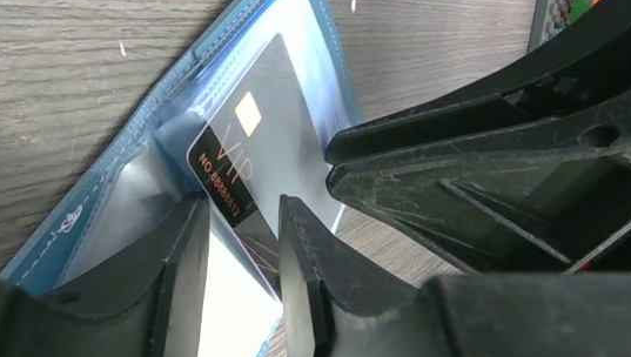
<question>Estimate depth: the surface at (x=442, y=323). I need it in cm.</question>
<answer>3.8</answer>
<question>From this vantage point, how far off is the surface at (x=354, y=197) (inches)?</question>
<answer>6.9</answer>
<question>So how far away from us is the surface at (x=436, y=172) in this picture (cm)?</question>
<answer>16.7</answer>
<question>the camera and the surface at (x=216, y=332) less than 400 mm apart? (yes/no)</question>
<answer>yes</answer>
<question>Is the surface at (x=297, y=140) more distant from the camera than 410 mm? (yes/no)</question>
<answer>no</answer>
